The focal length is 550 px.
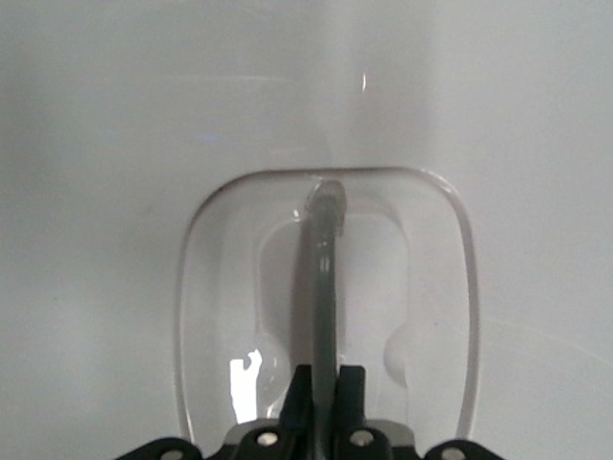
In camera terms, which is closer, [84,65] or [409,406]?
[84,65]

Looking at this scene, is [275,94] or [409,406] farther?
[409,406]

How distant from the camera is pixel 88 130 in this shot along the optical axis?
166 mm

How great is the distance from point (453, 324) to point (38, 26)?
6.27 inches

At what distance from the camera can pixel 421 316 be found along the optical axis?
0.581 feet

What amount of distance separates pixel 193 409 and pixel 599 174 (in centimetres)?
15.1

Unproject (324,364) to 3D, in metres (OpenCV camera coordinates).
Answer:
(0.005, 0.037, 0.151)

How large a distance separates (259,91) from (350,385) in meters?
0.087

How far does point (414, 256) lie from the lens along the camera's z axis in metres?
0.174

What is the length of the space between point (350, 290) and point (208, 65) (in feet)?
0.260

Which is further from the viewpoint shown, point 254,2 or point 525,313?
point 525,313

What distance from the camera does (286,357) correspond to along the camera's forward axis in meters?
0.176

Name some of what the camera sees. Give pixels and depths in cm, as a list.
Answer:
- lid (118,119): 16.4 cm

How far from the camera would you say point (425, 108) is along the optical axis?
16.3 cm

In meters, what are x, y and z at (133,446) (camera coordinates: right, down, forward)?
(-0.056, 0.070, 0.187)

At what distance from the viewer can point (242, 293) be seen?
176 millimetres

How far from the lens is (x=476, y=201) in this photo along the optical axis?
171 mm

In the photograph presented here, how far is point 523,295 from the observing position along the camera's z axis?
0.582 ft
